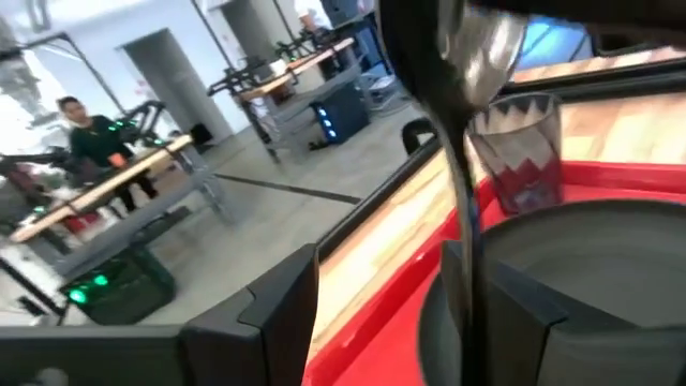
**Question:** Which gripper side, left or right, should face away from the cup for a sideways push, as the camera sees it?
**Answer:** Left

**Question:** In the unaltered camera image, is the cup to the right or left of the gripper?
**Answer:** Right

